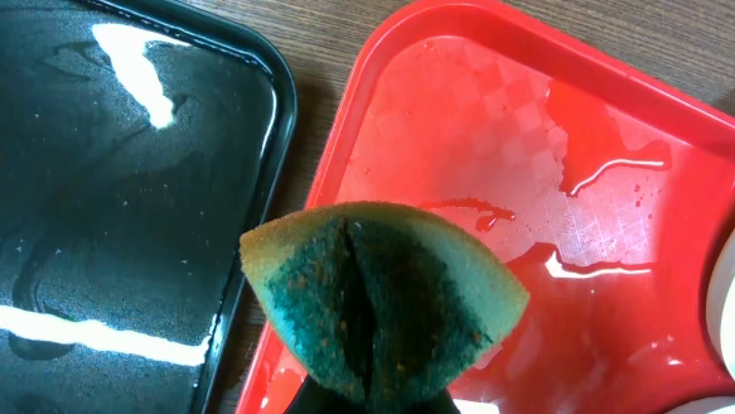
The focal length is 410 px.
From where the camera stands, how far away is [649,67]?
0.659 feet

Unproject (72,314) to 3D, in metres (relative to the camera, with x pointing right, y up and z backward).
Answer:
(-0.132, -0.048, -0.186)

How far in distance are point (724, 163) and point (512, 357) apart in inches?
6.27

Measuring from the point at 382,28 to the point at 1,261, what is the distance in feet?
0.613

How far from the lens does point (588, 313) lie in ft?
0.755

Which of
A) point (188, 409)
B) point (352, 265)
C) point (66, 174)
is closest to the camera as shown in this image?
point (352, 265)

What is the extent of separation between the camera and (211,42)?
16.5 centimetres

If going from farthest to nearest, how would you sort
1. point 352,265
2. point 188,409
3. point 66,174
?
point 188,409
point 66,174
point 352,265

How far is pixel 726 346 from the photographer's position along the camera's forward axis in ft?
0.749

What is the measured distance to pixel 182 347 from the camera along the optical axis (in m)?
0.198

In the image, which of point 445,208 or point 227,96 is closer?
point 227,96

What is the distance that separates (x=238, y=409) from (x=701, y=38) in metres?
0.296

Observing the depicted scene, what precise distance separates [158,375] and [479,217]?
0.175 metres

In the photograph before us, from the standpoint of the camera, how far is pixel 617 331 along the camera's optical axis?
0.775 feet

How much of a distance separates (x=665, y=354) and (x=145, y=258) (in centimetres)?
29.8

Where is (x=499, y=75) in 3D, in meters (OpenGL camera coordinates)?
(0.062, 0.062, -0.188)

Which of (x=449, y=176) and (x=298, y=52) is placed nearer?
(x=298, y=52)

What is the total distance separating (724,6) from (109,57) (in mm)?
288

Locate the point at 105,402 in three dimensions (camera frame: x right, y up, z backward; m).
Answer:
(-0.126, -0.094, -0.199)

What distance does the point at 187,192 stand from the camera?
0.591ft

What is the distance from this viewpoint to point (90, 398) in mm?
197

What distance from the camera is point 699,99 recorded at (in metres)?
0.209
